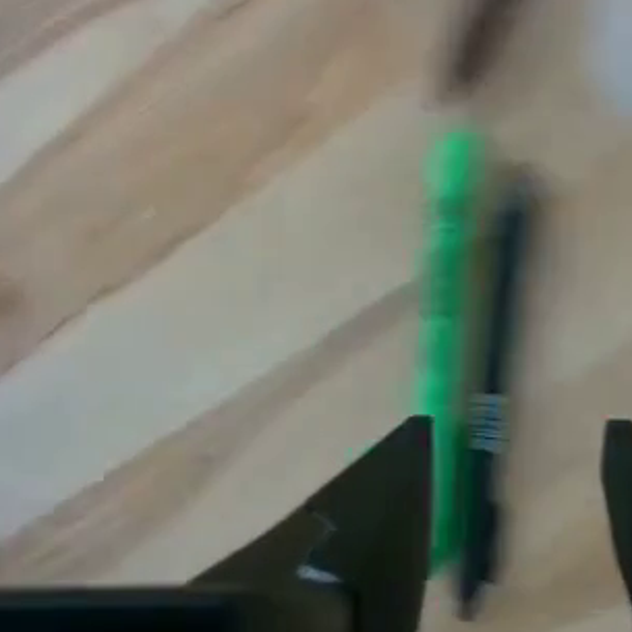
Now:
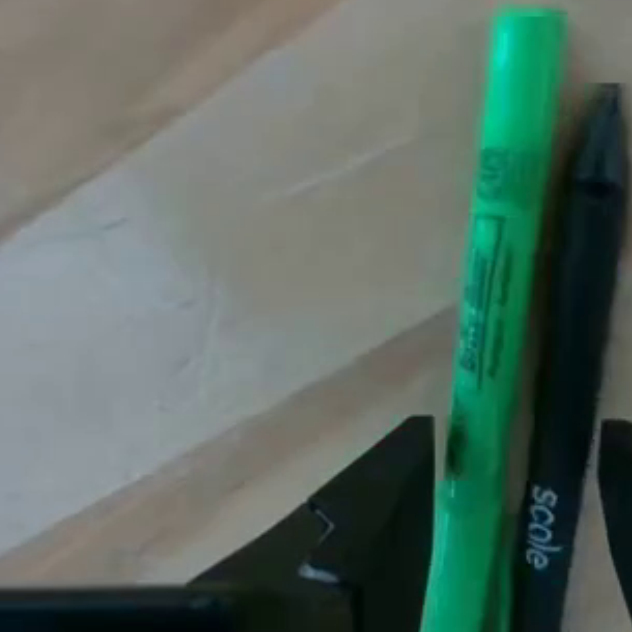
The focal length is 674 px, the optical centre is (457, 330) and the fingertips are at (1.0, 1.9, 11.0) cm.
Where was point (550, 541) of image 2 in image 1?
[492, 432]
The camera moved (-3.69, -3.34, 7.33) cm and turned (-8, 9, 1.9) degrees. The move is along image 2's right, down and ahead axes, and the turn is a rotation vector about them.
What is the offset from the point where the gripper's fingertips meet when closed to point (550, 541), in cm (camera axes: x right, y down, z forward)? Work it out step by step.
Match in image 1: (492, 432)
Lens distortion: small
With the camera's turn undone = (492, 432) rotated by (8, -9, -1.9) degrees = (388, 338)
Parallax in y = 338 − 541 = -203 px
Pixels from centre = 338 − 330 = 8 px
Depth = (focal length × move down − pixels from centre × move ahead) ÷ parallax = (674 × (-3.34) − 8 × 7.33) ÷ (-203) = (-2251.16 − 58.64) ÷ (-203) = -2309.8 ÷ (-203) = 11.4 cm
Right of the camera = (x − centre x) × depth ÷ focal length = (550 − 457) × 11.4 ÷ 674 = 1.6 cm
Down from the camera = (y − centre y) × depth ÷ focal length = (541 − 330) × 11.4 ÷ 674 = 3.6 cm
From the fingertips = (right, down, depth) − fingertips = (1.6, 3.6, 11.4) − (1.0, 1.9, 11.0) = (0.6, 1.7, 0.4) cm
Would the fingertips close on that exact spot? maybe
